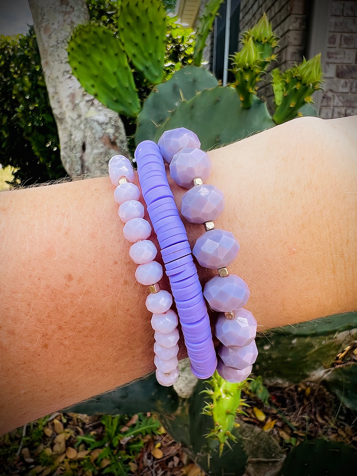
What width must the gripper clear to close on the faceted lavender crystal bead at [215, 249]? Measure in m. approx. 0.012 m
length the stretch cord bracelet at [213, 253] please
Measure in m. approx. 0.067 m
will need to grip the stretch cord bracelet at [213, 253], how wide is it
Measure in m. approx. 0.011 m
